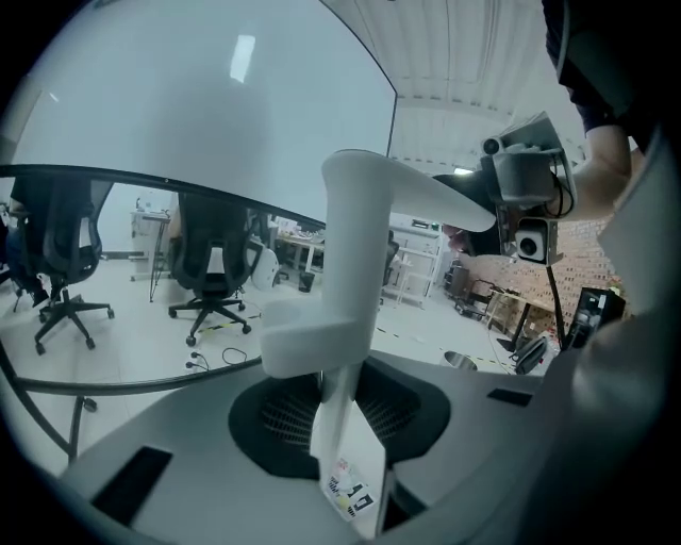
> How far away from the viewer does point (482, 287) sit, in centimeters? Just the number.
280.7
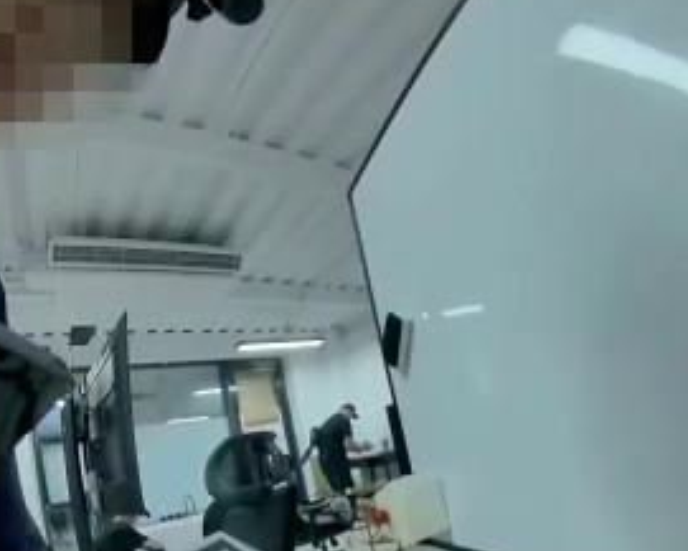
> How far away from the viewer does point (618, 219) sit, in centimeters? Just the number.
34.9
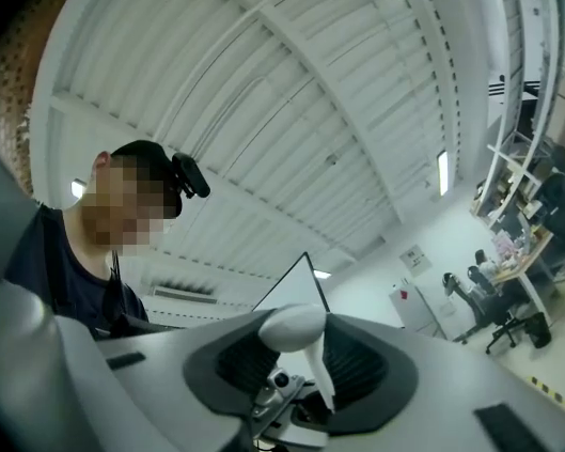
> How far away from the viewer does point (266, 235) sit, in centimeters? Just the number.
270.1
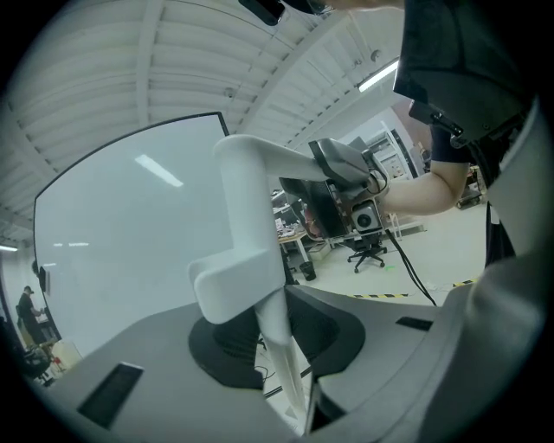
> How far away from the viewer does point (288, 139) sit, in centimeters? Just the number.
304.5
